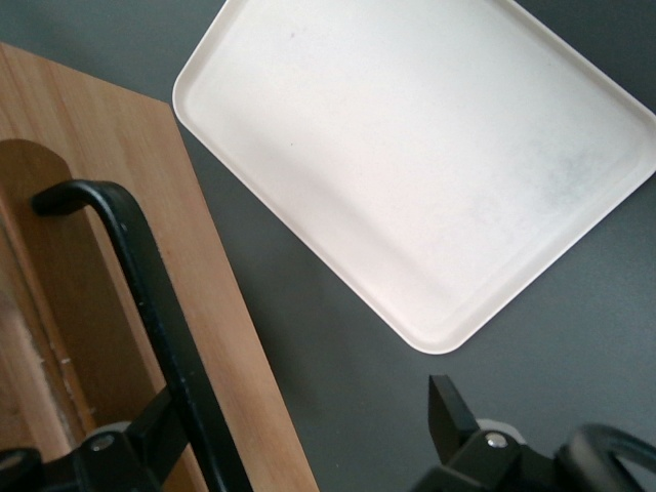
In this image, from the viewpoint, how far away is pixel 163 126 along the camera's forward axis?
24.7cm

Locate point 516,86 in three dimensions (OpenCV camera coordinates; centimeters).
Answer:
(15.3, -13.4, 32.7)

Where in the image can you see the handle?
[144, 277]

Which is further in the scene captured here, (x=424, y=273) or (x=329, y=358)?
(x=329, y=358)

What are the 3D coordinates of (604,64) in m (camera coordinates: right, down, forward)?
(0.215, -0.144, 0.309)

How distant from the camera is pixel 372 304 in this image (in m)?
0.384

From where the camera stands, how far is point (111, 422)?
13.6 cm

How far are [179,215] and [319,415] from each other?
28.8 centimetres

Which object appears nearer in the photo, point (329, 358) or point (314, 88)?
point (314, 88)

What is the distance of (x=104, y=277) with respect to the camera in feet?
0.515

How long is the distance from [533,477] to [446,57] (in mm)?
333

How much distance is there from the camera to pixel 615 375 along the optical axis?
0.337 metres

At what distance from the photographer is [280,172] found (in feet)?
1.286

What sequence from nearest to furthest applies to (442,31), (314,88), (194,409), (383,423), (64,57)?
(194,409) → (442,31) → (314,88) → (383,423) → (64,57)

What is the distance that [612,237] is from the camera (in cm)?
32.4

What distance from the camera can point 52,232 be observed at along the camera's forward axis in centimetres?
14.2

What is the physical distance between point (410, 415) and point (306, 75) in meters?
0.347

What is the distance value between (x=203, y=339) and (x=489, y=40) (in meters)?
0.322
